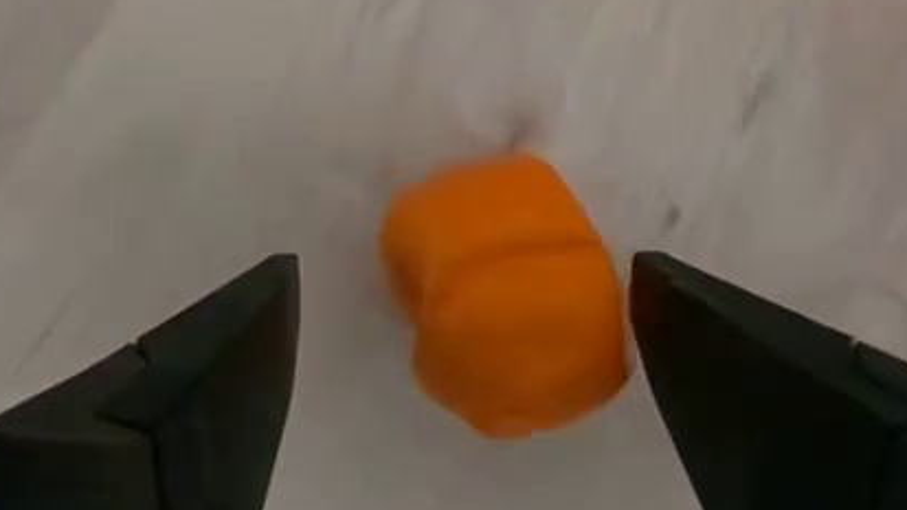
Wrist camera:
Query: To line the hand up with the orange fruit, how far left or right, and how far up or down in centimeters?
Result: 0.4 cm right, 0.9 cm up
